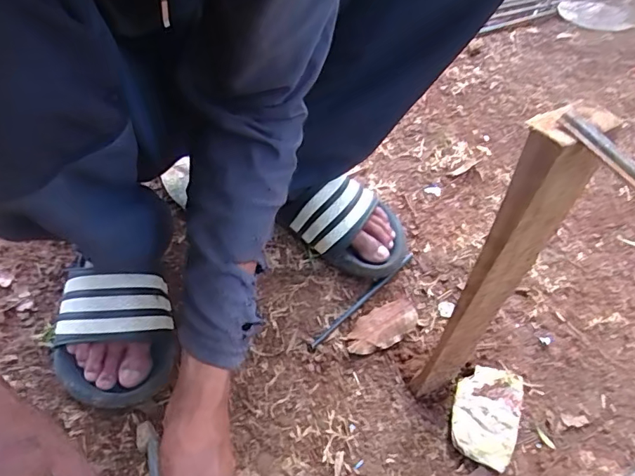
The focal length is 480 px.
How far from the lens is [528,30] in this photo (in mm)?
983

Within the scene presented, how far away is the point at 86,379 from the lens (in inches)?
18.91

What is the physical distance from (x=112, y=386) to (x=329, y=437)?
225 mm

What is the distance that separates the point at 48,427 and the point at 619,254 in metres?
0.698

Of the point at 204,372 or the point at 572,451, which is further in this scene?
the point at 572,451

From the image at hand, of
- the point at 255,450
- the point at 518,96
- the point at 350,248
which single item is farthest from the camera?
the point at 518,96

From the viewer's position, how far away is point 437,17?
41.0 cm

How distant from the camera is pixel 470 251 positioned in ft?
2.127

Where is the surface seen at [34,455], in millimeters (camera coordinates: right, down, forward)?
(-193, 148, 327)

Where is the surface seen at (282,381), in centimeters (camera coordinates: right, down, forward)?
(-3.8, 15.5, 51.8)

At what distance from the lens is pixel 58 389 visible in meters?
0.497

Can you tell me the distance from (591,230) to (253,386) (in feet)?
1.721

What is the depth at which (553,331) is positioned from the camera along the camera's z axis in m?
0.596

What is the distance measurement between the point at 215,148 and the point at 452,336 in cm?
26.7

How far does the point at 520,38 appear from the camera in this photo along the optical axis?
3.162ft

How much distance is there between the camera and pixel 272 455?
47.3 centimetres

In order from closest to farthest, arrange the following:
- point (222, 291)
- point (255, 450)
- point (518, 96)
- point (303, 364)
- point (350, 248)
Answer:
point (222, 291) → point (255, 450) → point (303, 364) → point (350, 248) → point (518, 96)

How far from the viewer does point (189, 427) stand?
37.4cm

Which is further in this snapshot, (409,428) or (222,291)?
(409,428)

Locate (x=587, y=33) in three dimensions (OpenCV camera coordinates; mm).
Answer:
(545, -413, 969)

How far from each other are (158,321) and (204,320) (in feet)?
0.495

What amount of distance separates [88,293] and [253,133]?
0.274 meters

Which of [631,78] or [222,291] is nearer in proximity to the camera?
[222,291]
